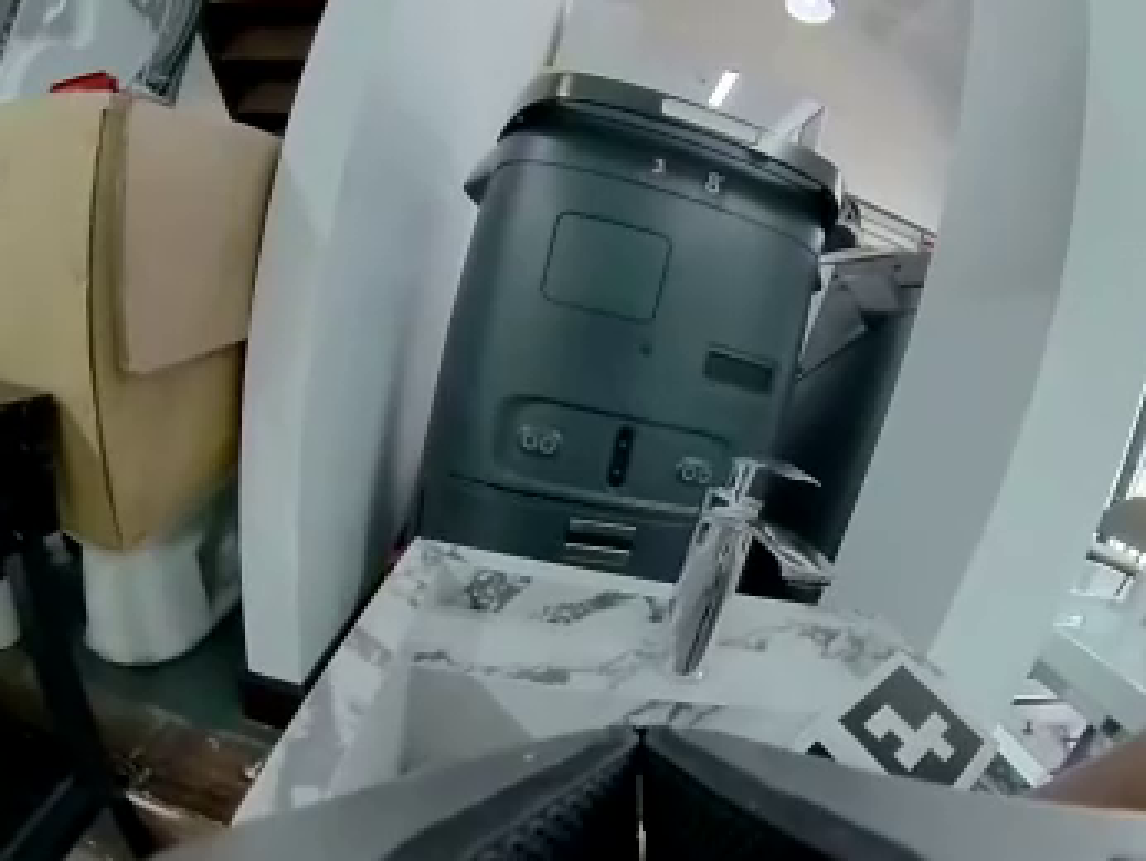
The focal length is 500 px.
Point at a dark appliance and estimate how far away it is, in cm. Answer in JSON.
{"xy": [637, 362], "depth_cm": 67.3}
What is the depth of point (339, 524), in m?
0.743
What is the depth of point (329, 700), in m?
0.203
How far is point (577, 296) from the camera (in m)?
0.638
